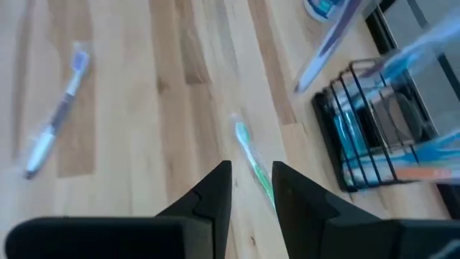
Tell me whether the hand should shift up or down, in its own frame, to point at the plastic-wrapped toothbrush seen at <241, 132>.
down
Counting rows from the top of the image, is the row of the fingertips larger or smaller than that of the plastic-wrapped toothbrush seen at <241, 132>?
larger
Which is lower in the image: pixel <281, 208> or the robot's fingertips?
pixel <281, 208>
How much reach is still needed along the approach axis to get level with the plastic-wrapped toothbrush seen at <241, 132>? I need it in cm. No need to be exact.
23
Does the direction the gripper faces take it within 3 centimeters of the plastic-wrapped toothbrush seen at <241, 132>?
nope
